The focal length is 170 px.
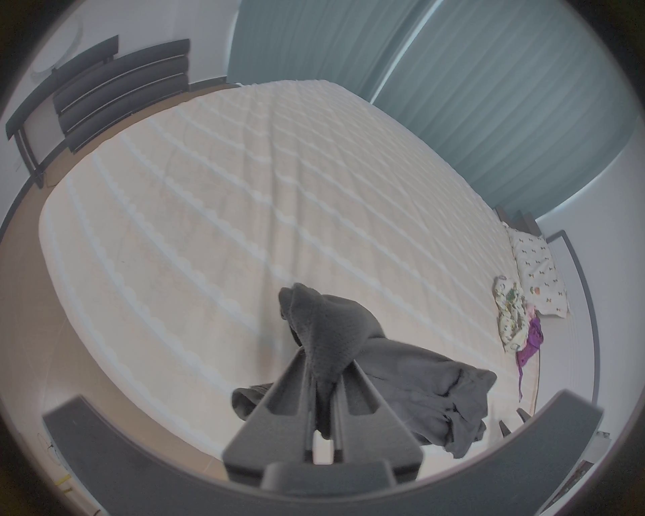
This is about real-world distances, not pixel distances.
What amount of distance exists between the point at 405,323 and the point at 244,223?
0.30m

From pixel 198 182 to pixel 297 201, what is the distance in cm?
17.1

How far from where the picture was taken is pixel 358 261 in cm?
28.6

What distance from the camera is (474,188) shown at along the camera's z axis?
113.5cm

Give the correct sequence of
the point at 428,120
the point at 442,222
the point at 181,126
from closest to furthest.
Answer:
the point at 181,126 → the point at 442,222 → the point at 428,120

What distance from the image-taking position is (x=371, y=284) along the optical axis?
27.6 cm

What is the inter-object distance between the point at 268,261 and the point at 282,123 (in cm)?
39.3

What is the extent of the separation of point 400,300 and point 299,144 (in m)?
0.40

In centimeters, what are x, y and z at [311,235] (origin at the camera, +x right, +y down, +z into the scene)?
(-1.6, -3.5, 27.0)

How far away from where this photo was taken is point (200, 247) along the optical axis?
201mm

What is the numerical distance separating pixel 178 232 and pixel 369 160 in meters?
0.48

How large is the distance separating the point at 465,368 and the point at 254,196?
0.51 meters

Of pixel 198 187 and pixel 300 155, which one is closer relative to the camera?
pixel 198 187

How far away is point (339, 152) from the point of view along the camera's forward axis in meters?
0.41

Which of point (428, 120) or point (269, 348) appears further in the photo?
point (428, 120)

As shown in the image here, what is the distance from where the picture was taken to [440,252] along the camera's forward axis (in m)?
0.39

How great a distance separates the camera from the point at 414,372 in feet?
0.75

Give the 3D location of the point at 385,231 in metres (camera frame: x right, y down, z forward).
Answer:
(0.130, -0.053, 0.341)

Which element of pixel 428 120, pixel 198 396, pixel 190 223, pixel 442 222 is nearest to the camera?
pixel 198 396

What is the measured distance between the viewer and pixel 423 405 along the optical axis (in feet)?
0.69

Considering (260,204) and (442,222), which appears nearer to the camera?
(260,204)

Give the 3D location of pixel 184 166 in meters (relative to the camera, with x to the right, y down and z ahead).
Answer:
(-0.241, -0.161, 0.234)

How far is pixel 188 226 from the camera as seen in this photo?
20.4 cm
